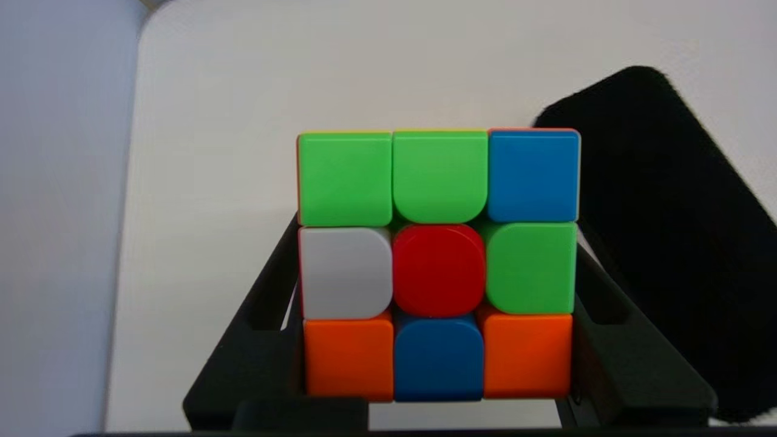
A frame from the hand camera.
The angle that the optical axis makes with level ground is 76°.
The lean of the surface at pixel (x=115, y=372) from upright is 90°.
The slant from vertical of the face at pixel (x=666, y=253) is 88°.
